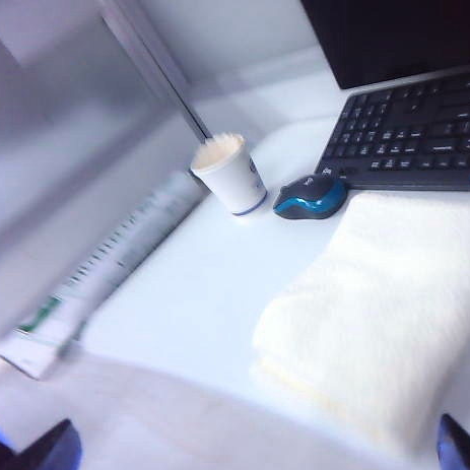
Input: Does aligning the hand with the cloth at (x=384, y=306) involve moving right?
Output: Yes.
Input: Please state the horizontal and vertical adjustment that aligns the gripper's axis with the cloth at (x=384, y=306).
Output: 64 millimetres to the right / 137 millimetres down.
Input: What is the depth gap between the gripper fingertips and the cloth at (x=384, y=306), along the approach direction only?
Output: 205 millimetres.
